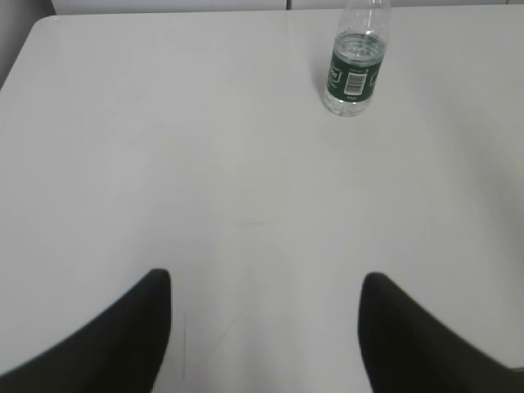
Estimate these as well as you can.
sideways offset of the bottle from fingertips = right by 0.104 m
tool tip to the bottle along axis = 0.364 m
TCP vertical move in camera frame for the bottle = up
